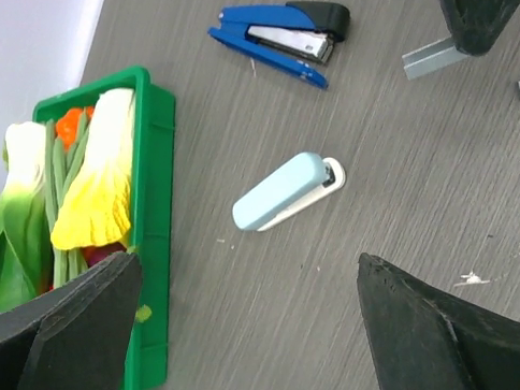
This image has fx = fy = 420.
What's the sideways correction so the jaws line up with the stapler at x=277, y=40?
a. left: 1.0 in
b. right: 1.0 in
b
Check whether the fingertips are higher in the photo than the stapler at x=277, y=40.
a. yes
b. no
b
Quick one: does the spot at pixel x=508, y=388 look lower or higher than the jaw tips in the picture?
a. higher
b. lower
b
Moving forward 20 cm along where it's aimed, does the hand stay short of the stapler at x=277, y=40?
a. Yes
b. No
a
